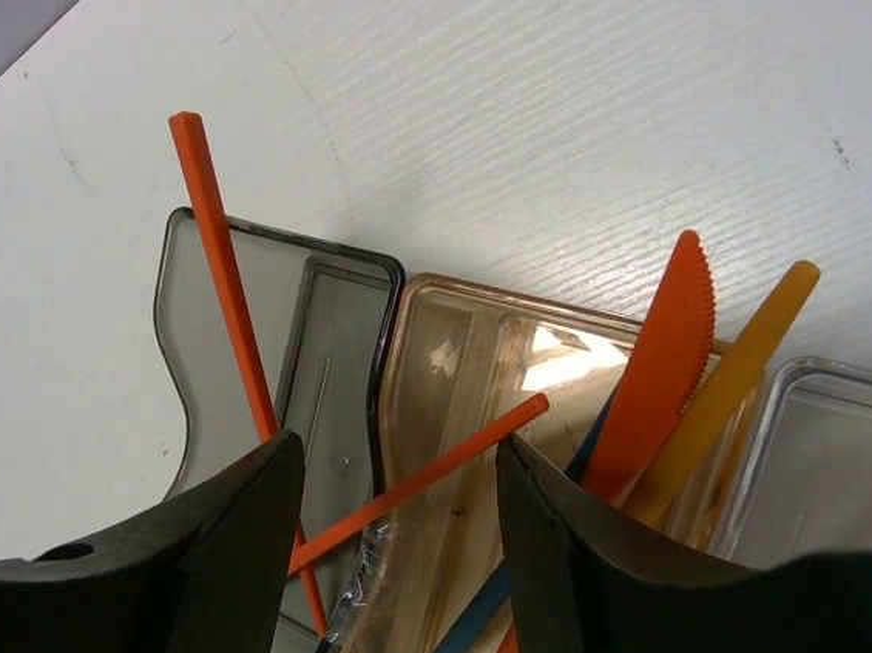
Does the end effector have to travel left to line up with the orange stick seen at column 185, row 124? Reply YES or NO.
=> YES
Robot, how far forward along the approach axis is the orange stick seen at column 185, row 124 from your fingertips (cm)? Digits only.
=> 6.1
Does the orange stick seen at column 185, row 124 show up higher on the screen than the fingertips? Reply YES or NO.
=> YES
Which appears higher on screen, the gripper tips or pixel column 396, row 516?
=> the gripper tips
